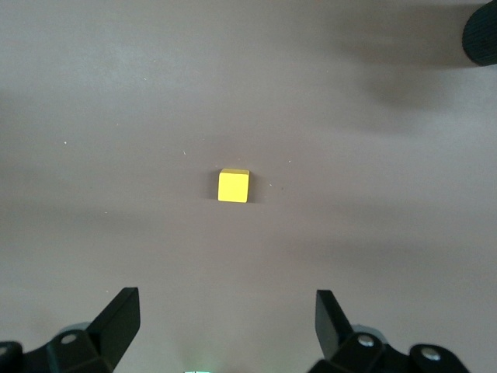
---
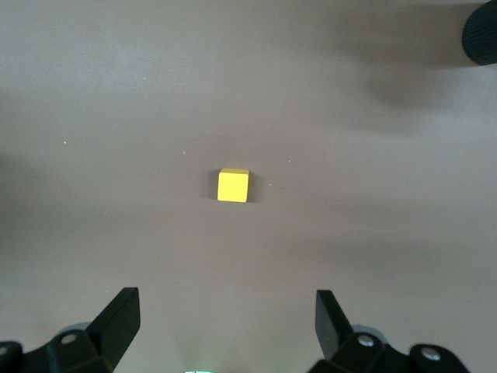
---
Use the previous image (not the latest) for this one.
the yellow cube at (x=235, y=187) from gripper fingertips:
35.3 cm.
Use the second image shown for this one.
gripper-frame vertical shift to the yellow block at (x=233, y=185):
Up by 2.3 cm.
